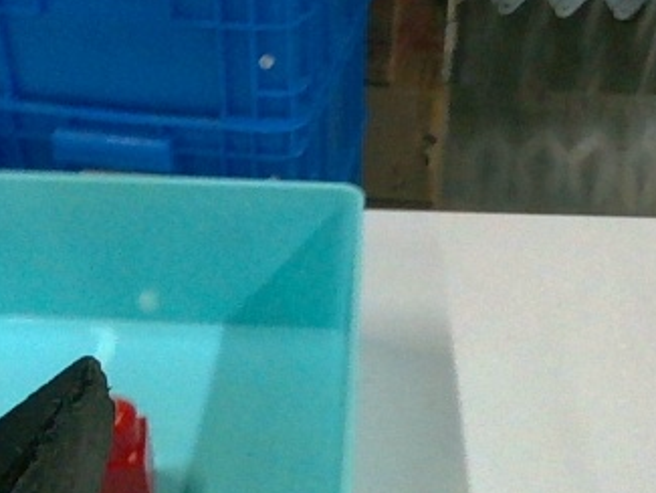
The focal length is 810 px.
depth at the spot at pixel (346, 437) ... 302 millimeters.
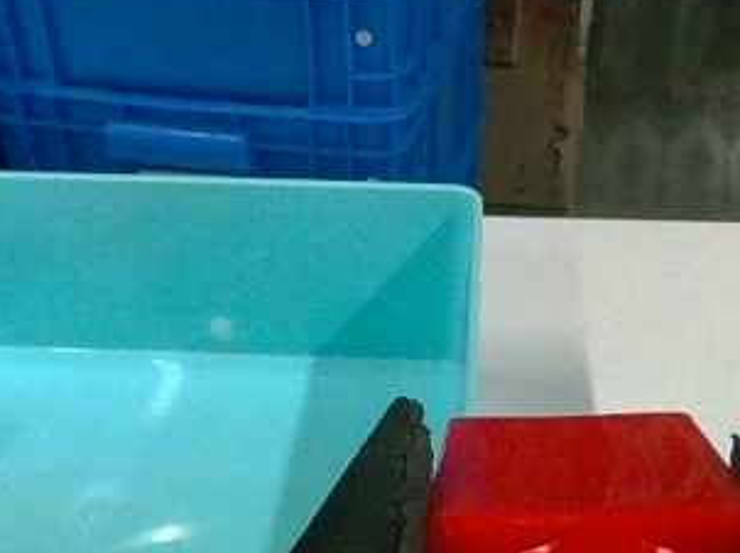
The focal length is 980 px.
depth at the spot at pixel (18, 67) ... 704 millimeters.
